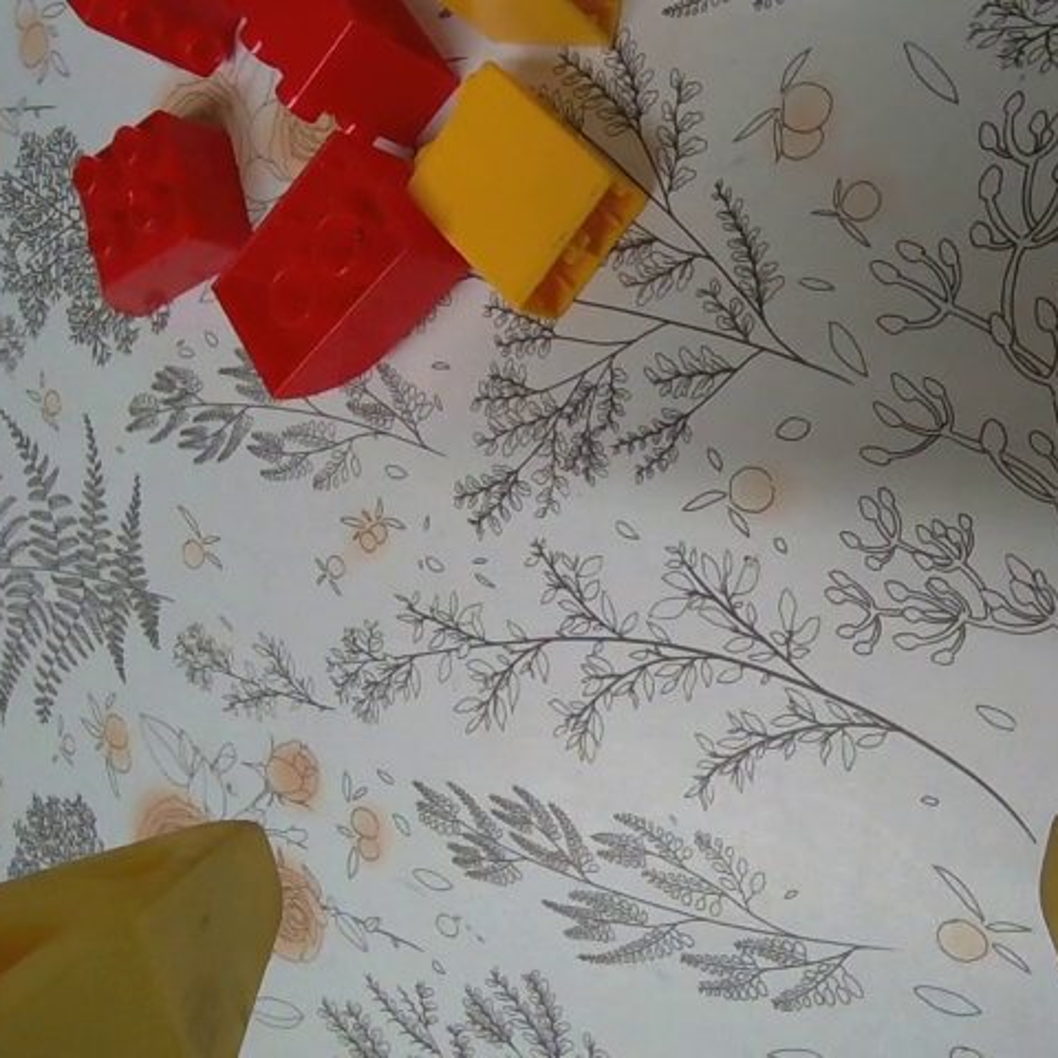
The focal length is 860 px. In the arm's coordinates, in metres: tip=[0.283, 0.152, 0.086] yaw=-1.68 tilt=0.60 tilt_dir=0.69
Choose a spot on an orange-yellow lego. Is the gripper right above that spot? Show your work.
Orange-yellow lego: at (514, 186)
Spot straight below the gripper: (832, 704)
Gap right in the image ≈ -0.055 m
Gap up in the image ≈ 0.099 m
Image right, in the arm's axes = (cos(yaw), sin(yaw)) = (cos(-1.68), sin(-1.68)) = (-0.109, -0.994)
Image up, in the arm's axes = (-sin(yaw), cos(yaw)) = (0.994, -0.109)
Move = gap right · image right + gap up · image up = -0.055 · (-0.109, -0.994) + 0.099 · (0.994, -0.109) = (0.104, 0.044) m
Target = tip + move = (0.283, 0.152) + (0.104, 0.044) = (0.387, 0.196) m
Length of the move = √(0.104² + 0.044²) = 0.113 m
Lined up (within 0.02 m)? 0.113 ≥ 0.02, so no
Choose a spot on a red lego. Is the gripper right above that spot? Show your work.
Red lego: at (162, 192)
Spot straight below the gripper: (832, 704)
Gap right in the image ≈ -0.150 m
Gap up in the image ≈ 0.112 m
Image right, in the arm's axes = (cos(yaw), sin(yaw)) = (cos(-1.68), sin(-1.68)) = (-0.109, -0.994)
Image up, in the arm's axes = (-sin(yaw), cos(yaw)) = (0.994, -0.109)
Move = gap right · image right + gap up · image up = -0.150 · (-0.109, -0.994) + 0.112 · (0.994, -0.109) = (0.128, 0.137) m
Target = tip + move = (0.283, 0.152) + (0.128, 0.137) = (0.411, 0.289) m
Length of the move = √(0.128² + 0.137²) = 0.187 m
Lined up (within 0.02 m)? 0.187 ≥ 0.02, so no
